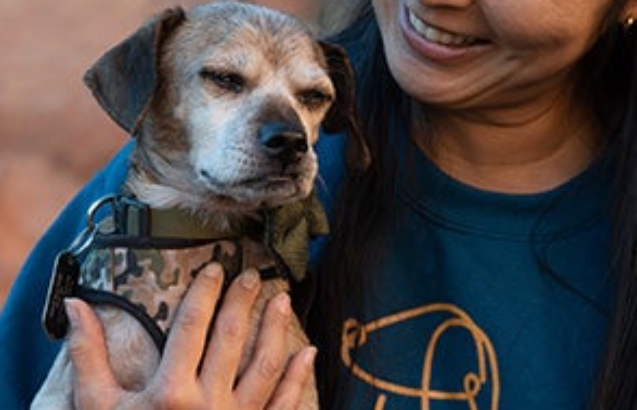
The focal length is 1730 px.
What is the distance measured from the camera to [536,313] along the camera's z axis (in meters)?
2.97

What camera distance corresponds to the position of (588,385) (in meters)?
2.92

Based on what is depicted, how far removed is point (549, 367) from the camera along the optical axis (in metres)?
2.94

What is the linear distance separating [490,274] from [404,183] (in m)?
0.24

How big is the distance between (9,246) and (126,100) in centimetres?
418

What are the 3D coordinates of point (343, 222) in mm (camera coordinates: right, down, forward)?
(43, 30, 3005)

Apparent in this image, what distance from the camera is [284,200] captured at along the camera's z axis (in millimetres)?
2935

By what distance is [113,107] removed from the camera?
3000 millimetres

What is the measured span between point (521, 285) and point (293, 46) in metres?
0.60

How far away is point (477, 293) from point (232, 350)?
0.44 metres

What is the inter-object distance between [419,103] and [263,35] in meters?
0.31

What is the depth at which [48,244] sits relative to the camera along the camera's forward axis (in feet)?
10.3

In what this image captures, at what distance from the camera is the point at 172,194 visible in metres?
3.05

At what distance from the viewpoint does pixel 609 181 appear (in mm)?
3099

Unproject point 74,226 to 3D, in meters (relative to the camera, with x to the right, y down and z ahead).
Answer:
(-0.45, 0.04, 3.16)

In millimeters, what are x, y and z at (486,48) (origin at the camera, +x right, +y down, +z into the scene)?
(284, -265, 2950)

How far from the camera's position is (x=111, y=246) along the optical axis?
2939 mm

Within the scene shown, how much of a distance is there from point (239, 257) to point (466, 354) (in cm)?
42
